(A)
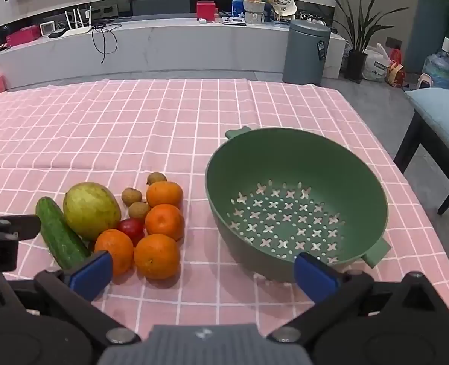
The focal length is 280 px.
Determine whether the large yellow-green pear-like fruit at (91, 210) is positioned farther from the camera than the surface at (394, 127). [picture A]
no
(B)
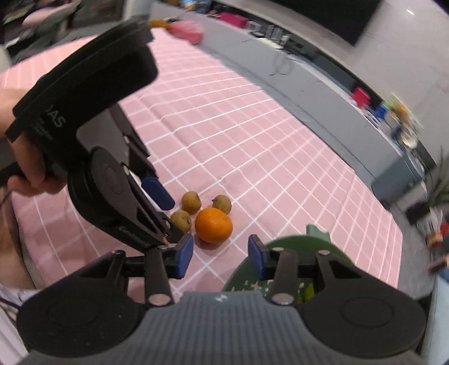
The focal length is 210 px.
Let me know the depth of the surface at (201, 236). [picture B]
231 mm
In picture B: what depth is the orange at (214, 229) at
226 mm
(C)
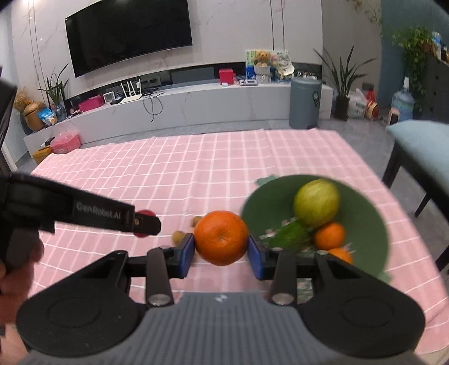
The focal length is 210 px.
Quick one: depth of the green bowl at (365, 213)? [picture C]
245 mm
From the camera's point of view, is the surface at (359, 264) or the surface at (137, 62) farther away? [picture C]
the surface at (137, 62)
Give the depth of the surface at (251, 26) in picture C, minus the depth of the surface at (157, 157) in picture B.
1104 mm
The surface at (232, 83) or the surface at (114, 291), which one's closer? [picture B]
the surface at (114, 291)
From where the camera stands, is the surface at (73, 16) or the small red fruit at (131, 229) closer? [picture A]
the small red fruit at (131, 229)
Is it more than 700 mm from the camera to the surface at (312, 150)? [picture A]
no
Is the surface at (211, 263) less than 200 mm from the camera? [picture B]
no
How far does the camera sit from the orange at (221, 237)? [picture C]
132 mm
